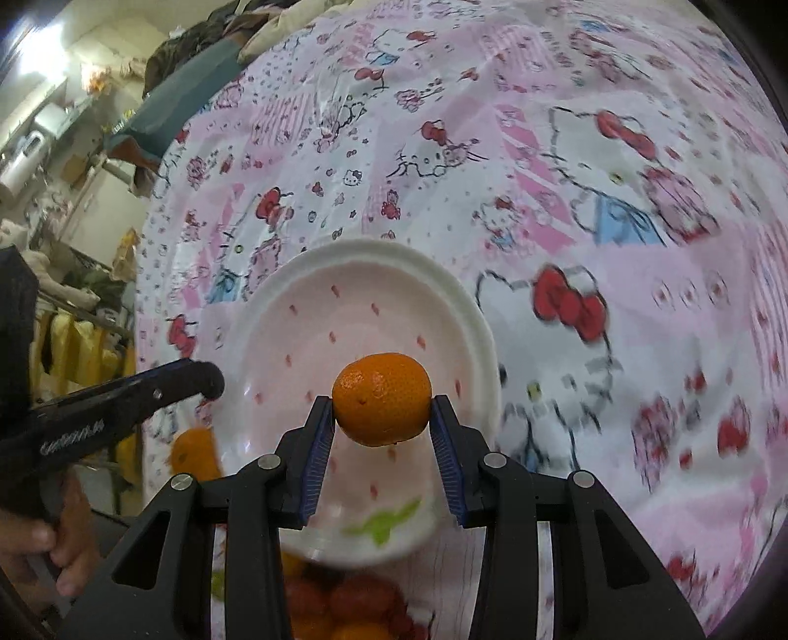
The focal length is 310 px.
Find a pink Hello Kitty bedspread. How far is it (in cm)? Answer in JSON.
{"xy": [589, 161], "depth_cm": 14.8}
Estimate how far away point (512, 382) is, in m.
0.141
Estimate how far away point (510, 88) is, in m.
0.199
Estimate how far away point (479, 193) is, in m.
0.180
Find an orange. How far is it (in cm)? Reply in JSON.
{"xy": [381, 394], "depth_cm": 11.2}
